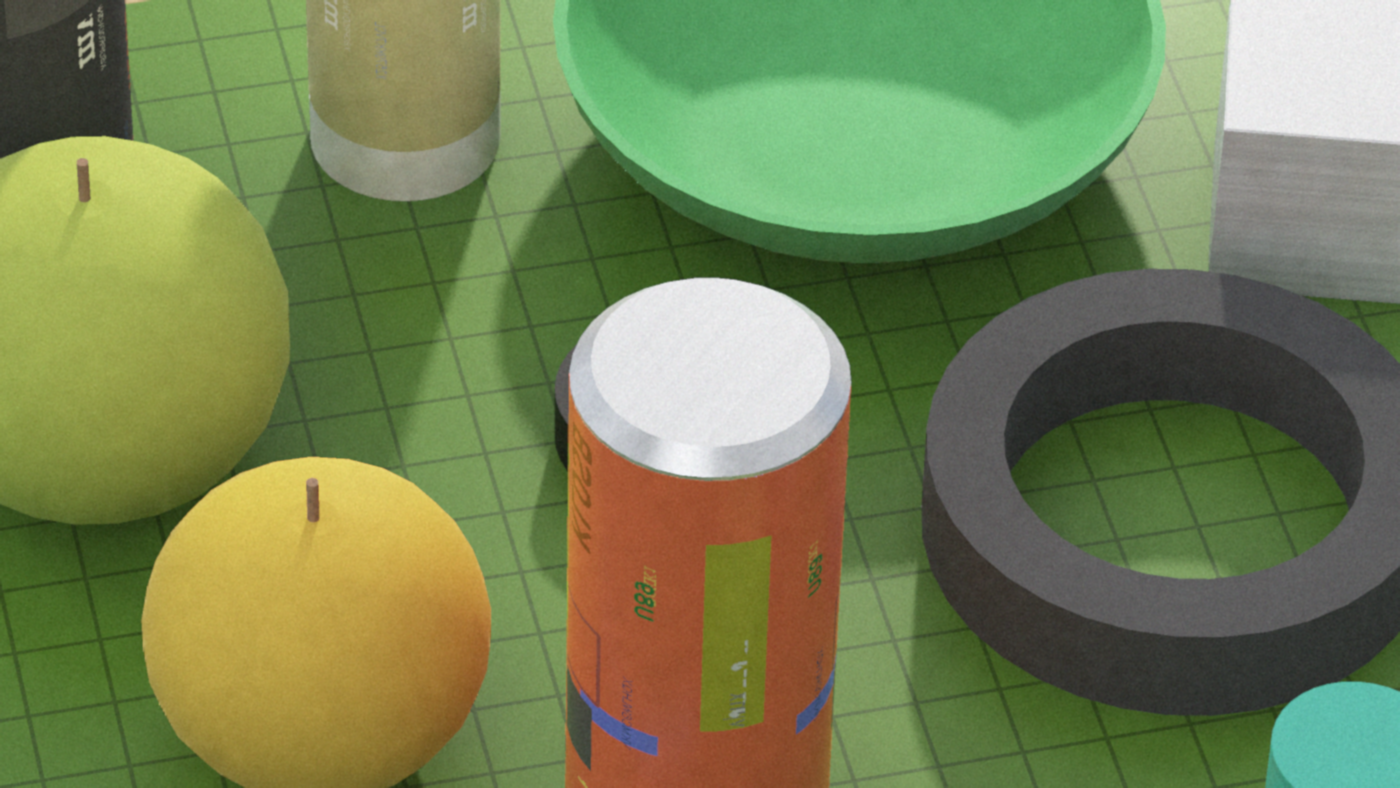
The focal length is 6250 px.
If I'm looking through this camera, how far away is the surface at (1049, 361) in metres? approximately 1.33 meters
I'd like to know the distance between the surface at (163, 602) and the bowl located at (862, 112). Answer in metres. approximately 0.25 meters
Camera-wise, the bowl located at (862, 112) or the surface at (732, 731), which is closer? the surface at (732, 731)
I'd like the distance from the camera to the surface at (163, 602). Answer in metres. approximately 1.24 meters
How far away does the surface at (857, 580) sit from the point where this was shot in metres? approximately 1.32 meters
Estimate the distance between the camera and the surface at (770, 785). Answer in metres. approximately 1.22 meters
